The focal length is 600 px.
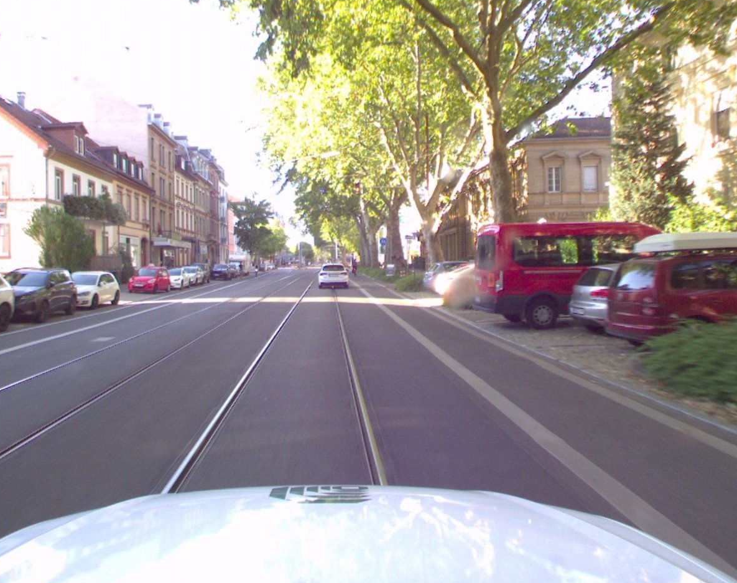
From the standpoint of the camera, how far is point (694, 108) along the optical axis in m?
27.9

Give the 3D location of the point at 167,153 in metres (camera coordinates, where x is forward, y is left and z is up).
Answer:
(61.55, 21.53, 14.41)

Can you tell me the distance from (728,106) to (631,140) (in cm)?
438

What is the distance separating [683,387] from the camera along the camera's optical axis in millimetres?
7560

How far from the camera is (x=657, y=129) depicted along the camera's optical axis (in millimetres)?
24729

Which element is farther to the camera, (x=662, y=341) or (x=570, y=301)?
(x=570, y=301)

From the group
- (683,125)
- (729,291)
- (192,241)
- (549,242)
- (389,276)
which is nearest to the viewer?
(729,291)

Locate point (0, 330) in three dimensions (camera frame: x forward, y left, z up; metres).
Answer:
(15.17, 9.79, -1.00)

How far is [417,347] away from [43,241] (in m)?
28.8

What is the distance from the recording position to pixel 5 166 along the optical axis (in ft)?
104

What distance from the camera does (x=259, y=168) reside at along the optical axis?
4813 cm

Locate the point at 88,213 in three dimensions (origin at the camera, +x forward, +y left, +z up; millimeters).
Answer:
(35046, 17149, 4711)

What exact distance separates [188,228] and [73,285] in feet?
174

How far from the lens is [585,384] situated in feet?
27.1

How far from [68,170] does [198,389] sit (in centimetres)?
3383

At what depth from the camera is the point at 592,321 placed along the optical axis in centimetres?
1307

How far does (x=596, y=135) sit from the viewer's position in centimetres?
4675

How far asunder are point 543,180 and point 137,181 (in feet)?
108

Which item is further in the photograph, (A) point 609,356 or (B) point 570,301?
(B) point 570,301

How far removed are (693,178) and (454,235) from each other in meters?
47.8

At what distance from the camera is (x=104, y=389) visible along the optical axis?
7294mm

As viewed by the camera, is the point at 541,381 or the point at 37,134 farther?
the point at 37,134

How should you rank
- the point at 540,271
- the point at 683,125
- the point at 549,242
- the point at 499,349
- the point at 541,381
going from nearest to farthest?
1. the point at 541,381
2. the point at 499,349
3. the point at 540,271
4. the point at 549,242
5. the point at 683,125
